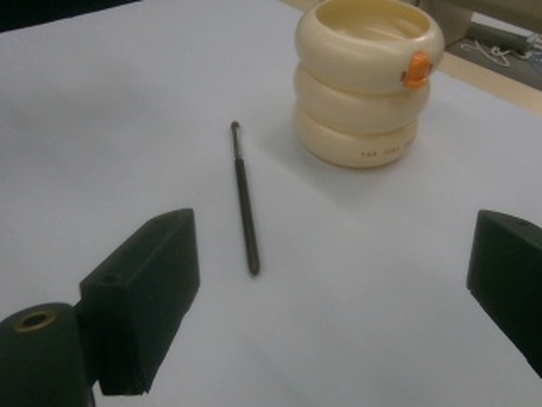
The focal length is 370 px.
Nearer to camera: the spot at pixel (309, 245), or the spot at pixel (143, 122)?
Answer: the spot at pixel (309, 245)
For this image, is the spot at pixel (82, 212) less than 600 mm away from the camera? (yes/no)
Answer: yes
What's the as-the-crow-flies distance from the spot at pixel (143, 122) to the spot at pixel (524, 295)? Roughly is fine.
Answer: 319 mm
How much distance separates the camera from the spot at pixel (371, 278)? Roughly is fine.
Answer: 224 mm
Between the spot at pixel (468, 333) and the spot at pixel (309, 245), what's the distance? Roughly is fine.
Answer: 106 mm
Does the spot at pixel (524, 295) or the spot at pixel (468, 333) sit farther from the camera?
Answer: the spot at pixel (468, 333)
